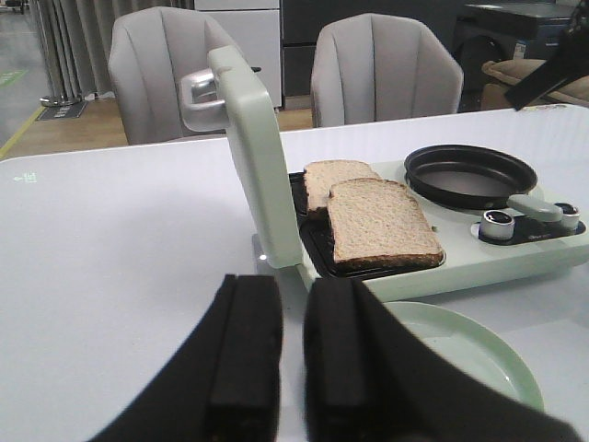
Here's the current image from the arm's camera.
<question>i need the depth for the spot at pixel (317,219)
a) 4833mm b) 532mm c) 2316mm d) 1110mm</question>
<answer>b</answer>
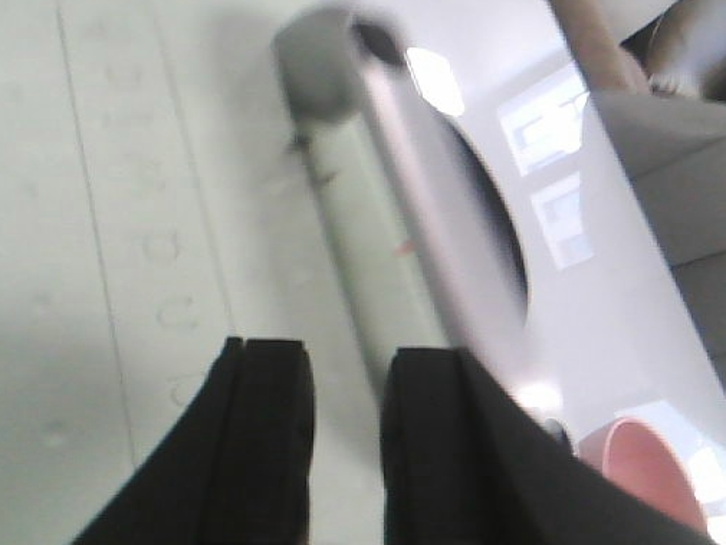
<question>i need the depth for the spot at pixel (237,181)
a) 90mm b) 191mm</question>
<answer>b</answer>
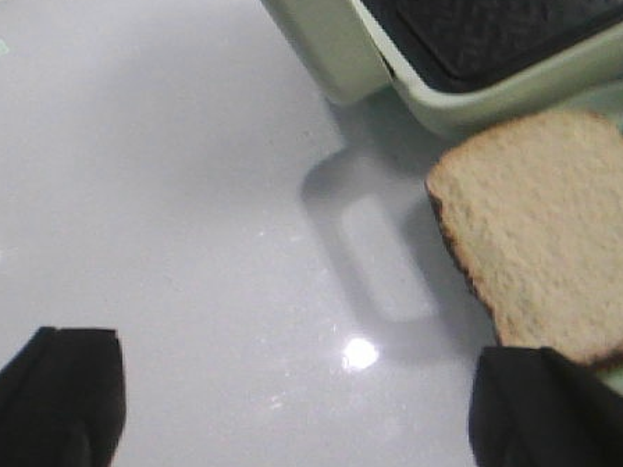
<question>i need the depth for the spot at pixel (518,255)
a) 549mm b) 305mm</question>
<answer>b</answer>
